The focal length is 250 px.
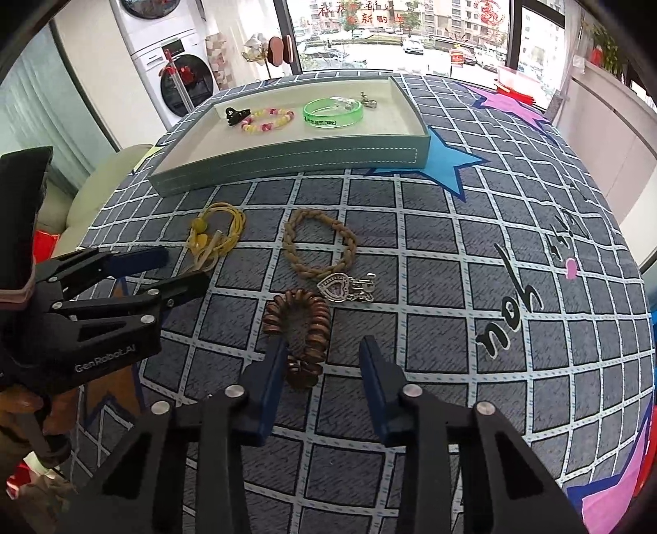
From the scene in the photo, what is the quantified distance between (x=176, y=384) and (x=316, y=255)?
0.423 ft

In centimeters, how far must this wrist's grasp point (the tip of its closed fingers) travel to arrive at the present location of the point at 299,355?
1.6

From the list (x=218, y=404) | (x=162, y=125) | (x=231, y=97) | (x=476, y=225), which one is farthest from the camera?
(x=162, y=125)

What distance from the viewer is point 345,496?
0.09 meters

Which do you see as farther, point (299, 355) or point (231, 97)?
point (231, 97)

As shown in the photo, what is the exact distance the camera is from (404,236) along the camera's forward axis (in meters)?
0.17

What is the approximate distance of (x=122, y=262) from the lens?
15.3cm

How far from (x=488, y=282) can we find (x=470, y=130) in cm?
22.2

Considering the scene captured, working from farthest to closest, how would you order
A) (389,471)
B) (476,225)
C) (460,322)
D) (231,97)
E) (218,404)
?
(231,97) → (476,225) → (460,322) → (389,471) → (218,404)

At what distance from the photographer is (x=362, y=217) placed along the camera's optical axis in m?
0.18

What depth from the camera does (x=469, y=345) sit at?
12.3cm

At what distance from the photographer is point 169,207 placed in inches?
9.04

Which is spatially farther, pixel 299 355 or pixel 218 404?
pixel 299 355

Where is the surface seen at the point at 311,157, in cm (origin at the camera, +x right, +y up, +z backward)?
(-0.8, 10.6, -20.0)

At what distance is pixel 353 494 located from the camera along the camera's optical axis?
0.308 feet

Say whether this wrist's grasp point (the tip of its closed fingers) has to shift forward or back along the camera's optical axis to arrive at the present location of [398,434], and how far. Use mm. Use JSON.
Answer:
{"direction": "back", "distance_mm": 66}

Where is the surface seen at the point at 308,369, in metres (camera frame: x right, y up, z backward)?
(-0.007, -0.044, -0.121)

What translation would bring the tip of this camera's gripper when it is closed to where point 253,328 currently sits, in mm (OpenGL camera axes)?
(-42, 7, -19)

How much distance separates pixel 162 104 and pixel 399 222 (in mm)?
1641

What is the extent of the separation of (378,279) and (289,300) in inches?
2.18

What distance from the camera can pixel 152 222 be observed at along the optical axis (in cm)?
22.3

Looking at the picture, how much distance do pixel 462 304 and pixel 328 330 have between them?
0.08m

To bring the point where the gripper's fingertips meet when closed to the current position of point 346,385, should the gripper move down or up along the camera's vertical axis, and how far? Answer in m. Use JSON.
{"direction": "down", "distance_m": 0.019}

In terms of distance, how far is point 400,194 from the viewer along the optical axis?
0.19m

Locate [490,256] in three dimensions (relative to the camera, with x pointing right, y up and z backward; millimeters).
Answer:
(119, 17, -148)

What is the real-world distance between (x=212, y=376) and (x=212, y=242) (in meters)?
0.10

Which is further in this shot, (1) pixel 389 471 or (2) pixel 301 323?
(2) pixel 301 323
